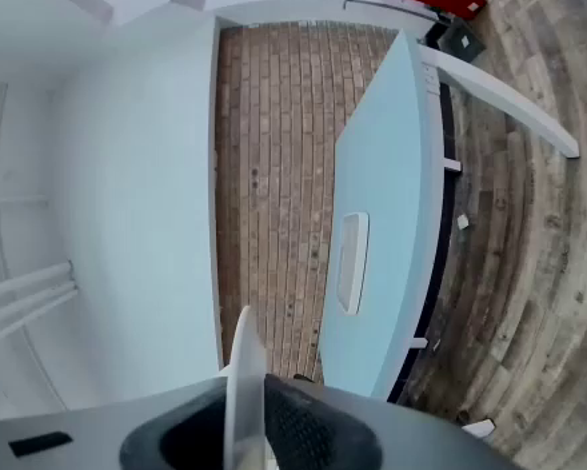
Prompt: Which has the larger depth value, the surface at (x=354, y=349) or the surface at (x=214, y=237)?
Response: surface at (x=214, y=237)

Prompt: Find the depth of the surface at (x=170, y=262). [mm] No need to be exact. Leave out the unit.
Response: 1070

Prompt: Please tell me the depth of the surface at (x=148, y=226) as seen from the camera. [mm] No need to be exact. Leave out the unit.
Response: 1053

